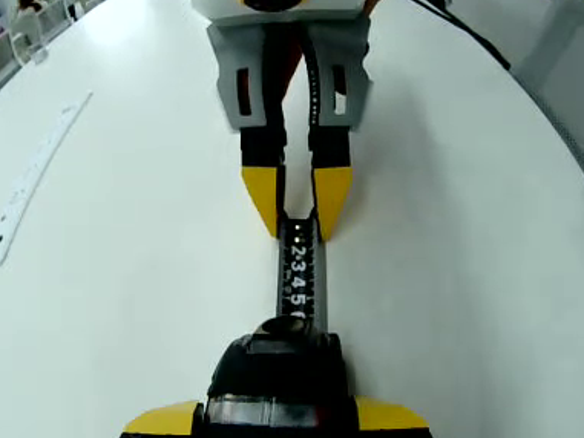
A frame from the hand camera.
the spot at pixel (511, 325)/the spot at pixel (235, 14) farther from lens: spot at pixel (511, 325)
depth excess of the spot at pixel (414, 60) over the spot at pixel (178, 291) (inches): 5.5
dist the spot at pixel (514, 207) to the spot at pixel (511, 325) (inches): 3.6
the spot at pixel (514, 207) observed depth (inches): 7.9
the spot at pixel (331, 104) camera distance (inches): 6.6
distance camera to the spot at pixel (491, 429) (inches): 4.7
